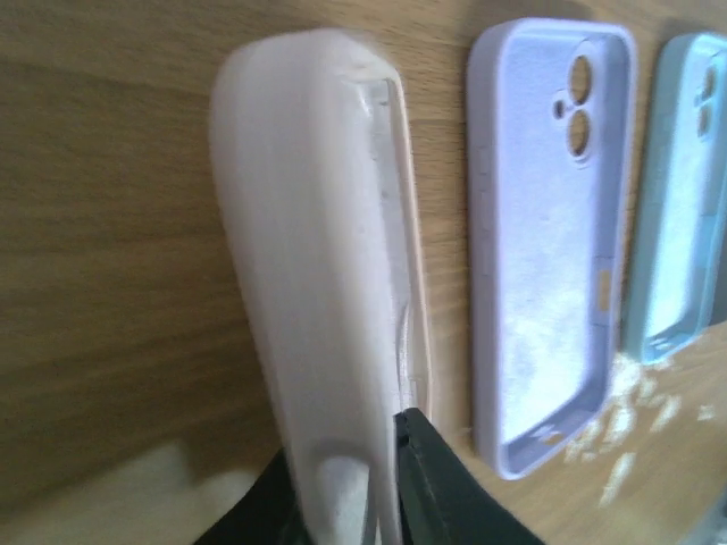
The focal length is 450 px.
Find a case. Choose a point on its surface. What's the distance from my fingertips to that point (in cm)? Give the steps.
Where the fingertips would meet: pixel (365, 436), depth ≈ 9.5 cm
Case: pixel (679, 224), depth ≈ 22.7 cm
Ahead = object depth - fingertip depth = 22.7 - 9.5 = 13.2 cm
Right of the fingertips ≈ 16.3 cm
Down from the fingertips ≈ -6.1 cm
Distance = √(ahead² + right² + down²) = √(13.2² + 16.3² + (-6.1)²) = 21.8 cm
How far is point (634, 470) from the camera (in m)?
0.279
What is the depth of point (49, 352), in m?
0.078
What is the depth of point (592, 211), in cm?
16.9
